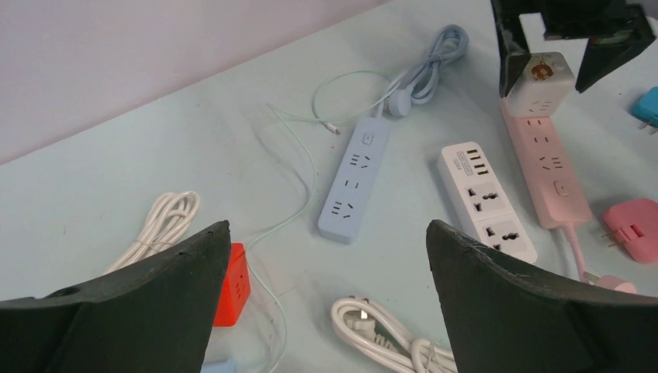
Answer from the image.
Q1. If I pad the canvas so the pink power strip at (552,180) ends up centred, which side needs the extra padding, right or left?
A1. right

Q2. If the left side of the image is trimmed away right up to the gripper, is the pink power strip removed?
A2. no

